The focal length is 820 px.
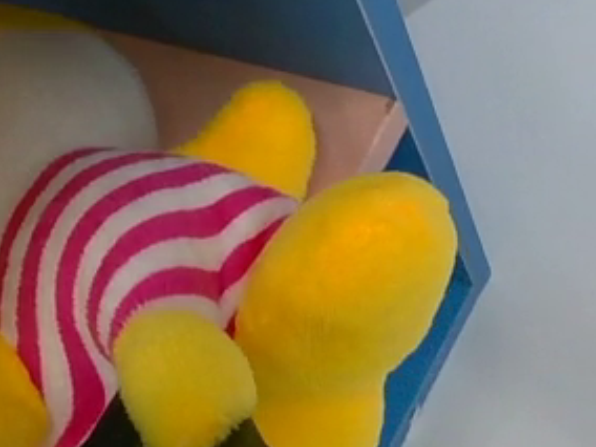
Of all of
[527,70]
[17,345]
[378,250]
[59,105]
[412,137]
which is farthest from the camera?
[527,70]

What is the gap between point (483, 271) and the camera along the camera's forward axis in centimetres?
33.7

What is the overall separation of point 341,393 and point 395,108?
0.336 ft

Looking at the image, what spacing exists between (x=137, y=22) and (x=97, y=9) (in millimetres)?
18

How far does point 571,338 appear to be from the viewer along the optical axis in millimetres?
324

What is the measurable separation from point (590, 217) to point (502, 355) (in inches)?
2.59

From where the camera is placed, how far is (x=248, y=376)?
121 mm

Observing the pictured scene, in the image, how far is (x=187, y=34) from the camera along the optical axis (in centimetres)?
25.0

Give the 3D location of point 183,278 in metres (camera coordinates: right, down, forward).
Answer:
(-0.020, 0.009, 0.139)

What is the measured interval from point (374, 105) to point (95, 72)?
0.08m

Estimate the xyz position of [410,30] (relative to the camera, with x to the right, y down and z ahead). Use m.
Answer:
(0.052, -0.093, 0.417)

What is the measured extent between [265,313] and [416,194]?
0.102 feet

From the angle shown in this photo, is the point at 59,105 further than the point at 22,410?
Yes

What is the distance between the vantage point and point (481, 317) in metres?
0.34

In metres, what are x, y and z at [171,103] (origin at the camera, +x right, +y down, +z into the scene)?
(-0.039, -0.036, 0.251)

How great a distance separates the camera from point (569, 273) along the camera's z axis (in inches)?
13.22

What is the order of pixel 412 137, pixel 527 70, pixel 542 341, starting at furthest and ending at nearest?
1. pixel 527 70
2. pixel 542 341
3. pixel 412 137

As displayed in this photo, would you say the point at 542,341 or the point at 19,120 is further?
the point at 542,341

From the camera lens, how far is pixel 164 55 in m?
0.26

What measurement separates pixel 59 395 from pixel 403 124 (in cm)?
12.6

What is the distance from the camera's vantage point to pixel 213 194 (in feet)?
0.50

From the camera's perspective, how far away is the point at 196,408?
0.11 metres

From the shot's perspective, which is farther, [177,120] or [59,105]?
[177,120]
